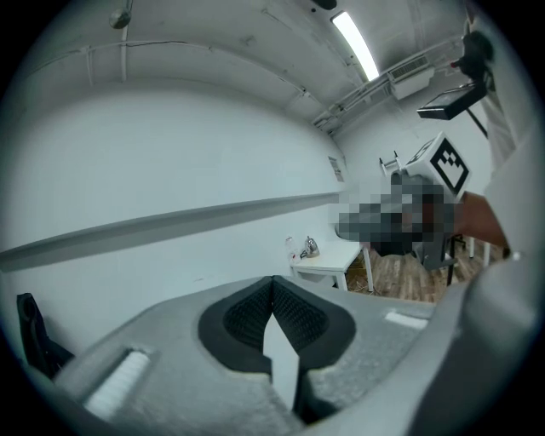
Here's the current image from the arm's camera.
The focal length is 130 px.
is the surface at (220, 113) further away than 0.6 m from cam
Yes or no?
Yes

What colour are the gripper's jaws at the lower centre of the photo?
Black.

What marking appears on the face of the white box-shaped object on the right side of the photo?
It bears a black-and-white square marker with a blocky pattern.

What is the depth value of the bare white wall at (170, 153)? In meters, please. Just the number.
0.71

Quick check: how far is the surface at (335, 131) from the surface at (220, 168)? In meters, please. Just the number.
3.08

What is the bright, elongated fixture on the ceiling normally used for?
It is normally used to illuminate the room.

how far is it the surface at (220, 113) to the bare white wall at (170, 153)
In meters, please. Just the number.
0.69

